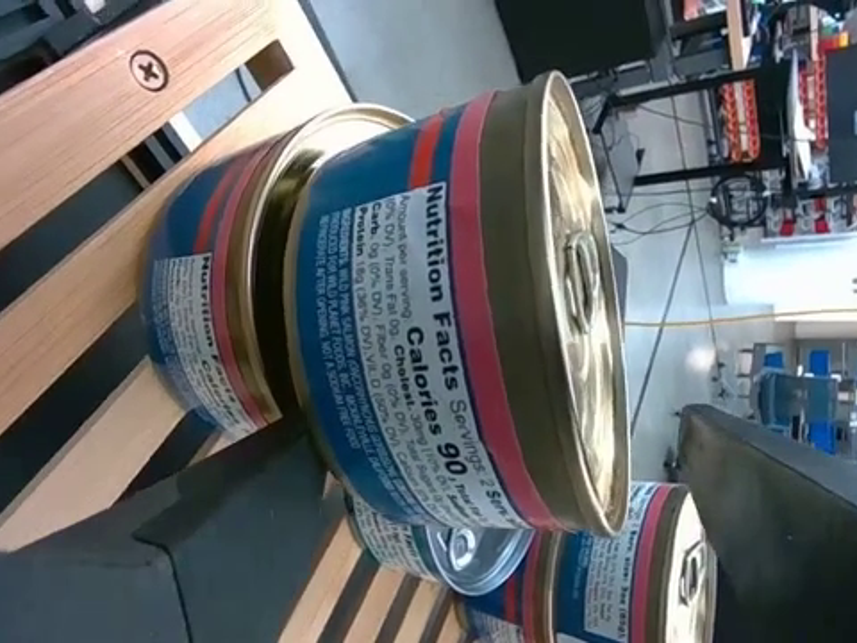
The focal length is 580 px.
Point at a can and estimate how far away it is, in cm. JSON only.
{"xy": [452, 293], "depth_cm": 7.9}
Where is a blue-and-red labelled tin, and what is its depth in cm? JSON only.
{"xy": [625, 590], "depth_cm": 20.0}
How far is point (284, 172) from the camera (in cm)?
11.4
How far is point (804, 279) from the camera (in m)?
5.607
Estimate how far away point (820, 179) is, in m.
2.602
